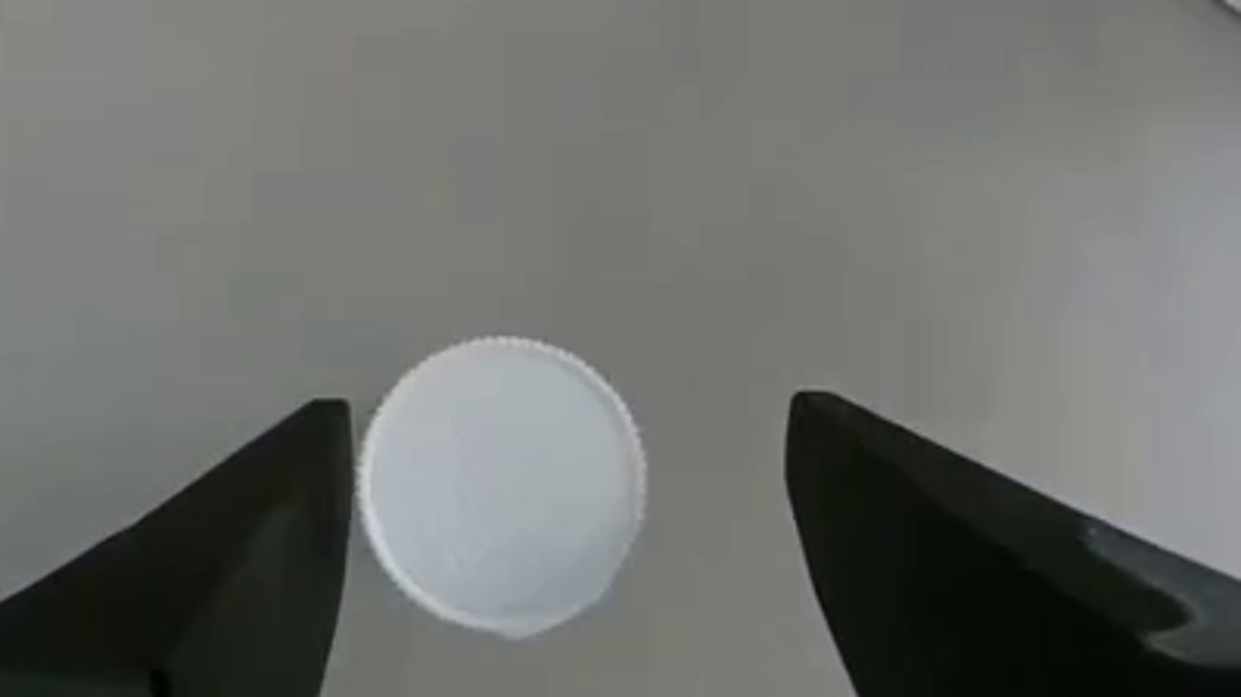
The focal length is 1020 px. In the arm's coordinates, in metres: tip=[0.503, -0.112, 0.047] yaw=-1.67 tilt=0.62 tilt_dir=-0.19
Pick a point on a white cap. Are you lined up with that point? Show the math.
White cap: at (502, 486)
Where the gripper would land if lowered straight down: (593, 447)
Error right in the image: about -0.011 m
Error up in the image: about -0.006 m
Image right, in the arm's axes = (cos(yaw), sin(yaw)) = (cos(-1.67), sin(-1.67)) = (-0.099, -0.995)
Image up, in the arm's axes = (-sin(yaw), cos(yaw)) = (0.995, -0.099)
Move = error right * image right + error up * image up = -0.011 * (-0.099, -0.995) + (-0.006) * (0.995, -0.099) = (-0.005, 0.012) m
Target = tip + move = (0.503, -0.112) + (-0.005, 0.012) = (0.498, -0.100) m
Distance to move = sqrt((-0.005)^2 + 0.012^2) = 0.013 m
Lined up (within 0.02 m)? 0.013 < 0.02, so yes
